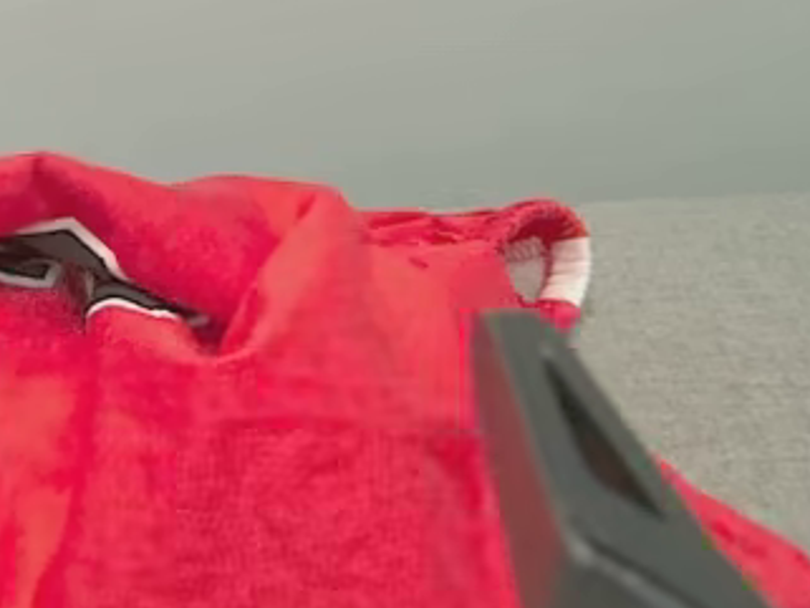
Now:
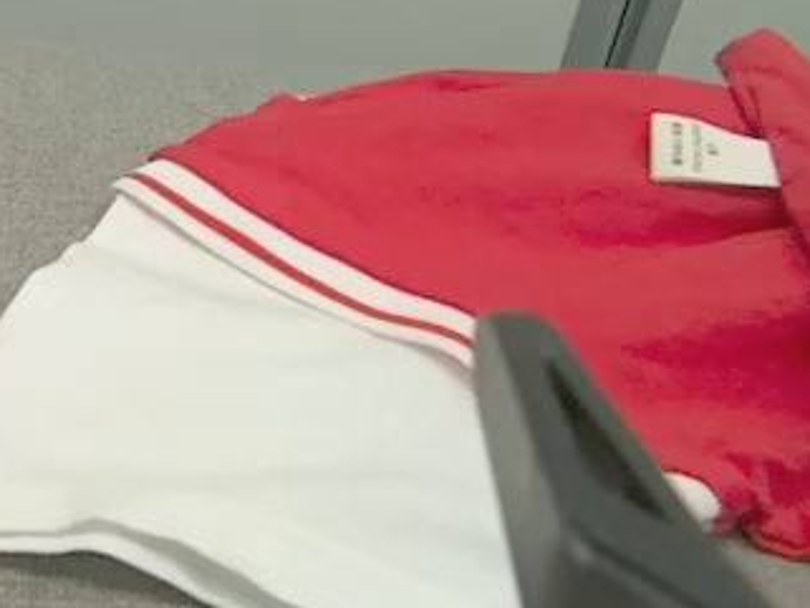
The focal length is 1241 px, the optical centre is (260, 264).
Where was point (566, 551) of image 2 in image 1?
on the gripper
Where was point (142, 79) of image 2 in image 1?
out of view
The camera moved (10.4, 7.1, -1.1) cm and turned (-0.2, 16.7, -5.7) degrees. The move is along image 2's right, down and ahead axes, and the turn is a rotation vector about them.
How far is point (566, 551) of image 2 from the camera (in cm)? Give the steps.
Same point in image 1: it moves with the camera, so can't triangulate
Depth by eye ≈ 8.1 cm
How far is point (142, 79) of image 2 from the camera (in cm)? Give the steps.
Same point in image 1: out of view, so can't triangulate
Depth by eye ≈ 40.7 cm
